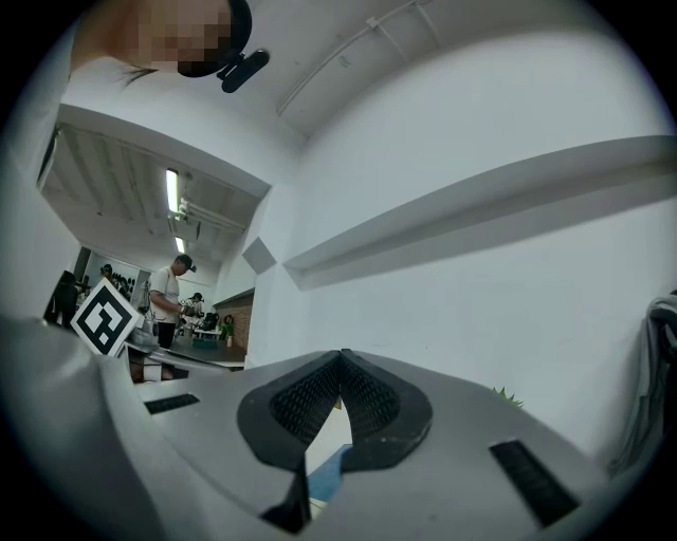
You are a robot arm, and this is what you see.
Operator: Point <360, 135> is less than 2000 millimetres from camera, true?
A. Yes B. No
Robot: A.
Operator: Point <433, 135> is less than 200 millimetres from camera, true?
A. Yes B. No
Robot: B.
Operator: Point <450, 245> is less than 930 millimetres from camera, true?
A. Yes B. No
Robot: A.
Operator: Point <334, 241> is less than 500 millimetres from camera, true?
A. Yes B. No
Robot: B.
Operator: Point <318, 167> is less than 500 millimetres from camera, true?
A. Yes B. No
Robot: B.
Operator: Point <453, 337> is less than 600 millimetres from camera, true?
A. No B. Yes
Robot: B.
